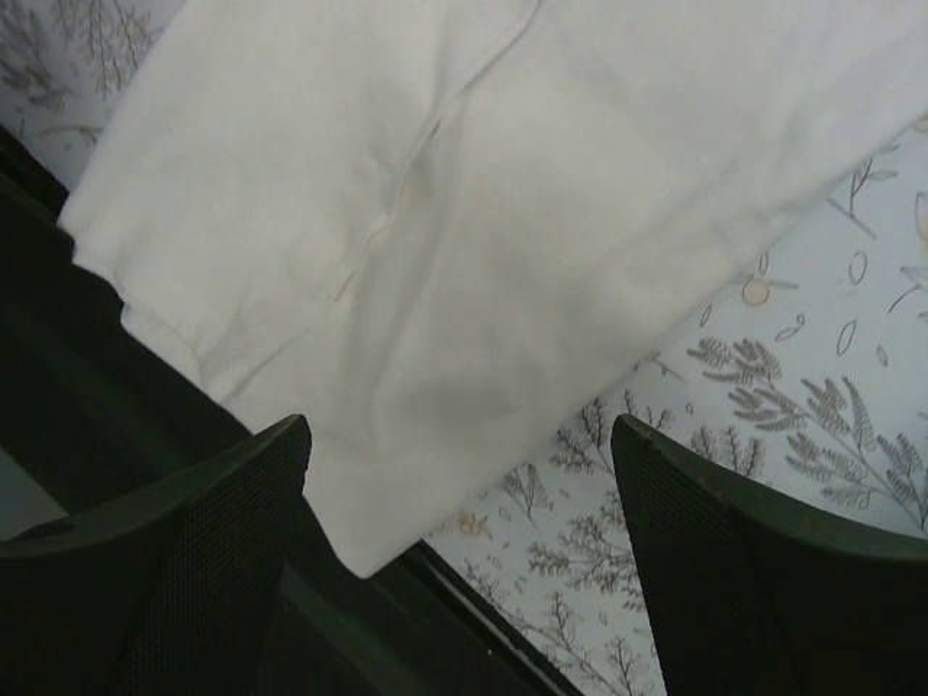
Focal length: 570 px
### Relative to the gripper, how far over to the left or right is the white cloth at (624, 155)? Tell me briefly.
Best guess: 5.9cm right.

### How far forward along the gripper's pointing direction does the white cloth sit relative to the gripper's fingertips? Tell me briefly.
Still 10.7cm.

